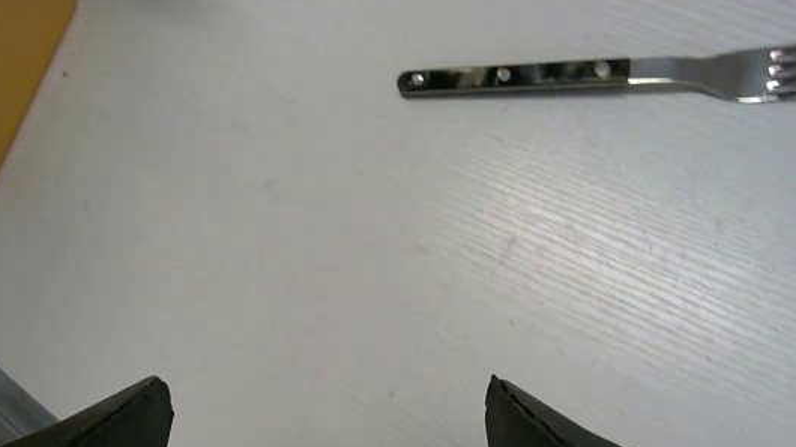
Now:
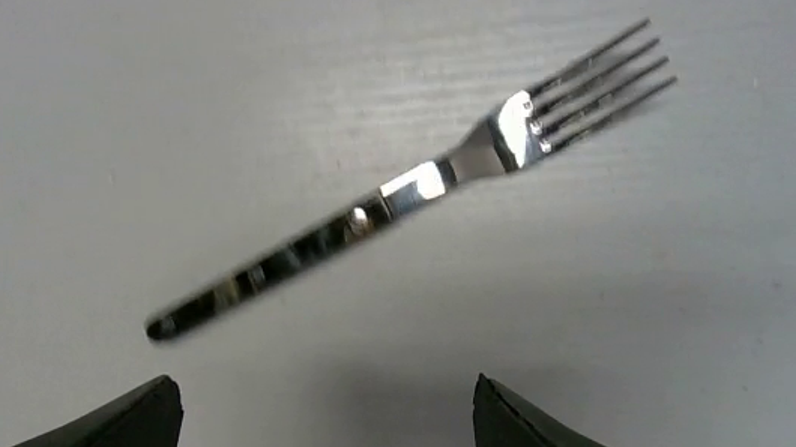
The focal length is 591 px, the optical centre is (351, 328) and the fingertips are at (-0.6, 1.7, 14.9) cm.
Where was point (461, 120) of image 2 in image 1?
[722, 43]
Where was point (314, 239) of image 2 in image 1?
[560, 68]
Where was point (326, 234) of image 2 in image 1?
[571, 69]
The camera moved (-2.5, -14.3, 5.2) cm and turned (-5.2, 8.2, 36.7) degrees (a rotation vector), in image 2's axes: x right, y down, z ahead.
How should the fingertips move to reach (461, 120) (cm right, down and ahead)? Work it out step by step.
Same point in image 1: (722, 43)
Lens distortion: small
With the camera's turn undone = (722, 43) rotated by (5.2, -8.2, -36.7) degrees = (382, -151)
Parallax in y = -151 − 120 = -271 px
Pixels from centre = -151 − 328 = -479 px
Depth = (focal length × move down − pixels from centre × move ahead) ÷ parallax = (591 × (-14.3) − (-479) × 5.2) ÷ (-271) = (-8451.3 − (-2490.8)) ÷ (-271) = -5960.5 ÷ (-271) = 22.0 cm
Right of the camera = (x − centre x) × depth ÷ focal length = (461 − 351) × 22.0 ÷ 591 = 4.1 cm
Down from the camera = (y − centre y) × depth ÷ focal length = (120 − 328) × 22.0 ÷ 591 = -7.7 cm
Offset = (right, down, depth) − fingertips = (4.1, -7.7, 22.0) − (-0.6, 1.7, 14.9) = (4.7, -9.4, 7.1) cm
Between the fingers? no
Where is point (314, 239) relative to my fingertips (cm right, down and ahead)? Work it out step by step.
Same point in image 1: (560, 68)
Lens distortion: small
With the camera's turn undone = (560, 68) rotated by (5.2, -8.2, -36.7) degrees = (266, -41)
Parallax in y = -41 − 239 = -280 px
Pixels from centre = -41 − 328 = -369 px
Depth = (focal length × move down − pixels from centre × move ahead) ÷ parallax = (591 × (-14.3) − (-369) × 5.2) ÷ (-280) = (-8451.3 − (-1918.8)) ÷ (-280) = -6532.5 ÷ (-280) = 23.3 cm
Right of the camera = (x − centre x) × depth ÷ focal length = (314 − 351) × 23.3 ÷ 591 = -1.5 cm
Down from the camera = (y − centre y) × depth ÷ focal length = (239 − 328) × 23.3 ÷ 591 = -3.5 cm
Offset = (right, down, depth) − fingertips = (-1.5, -3.5, 23.3) − (-0.6, 1.7, 14.9) = (-0.9, -5.2, 8.4) cm
Between the fingers? no
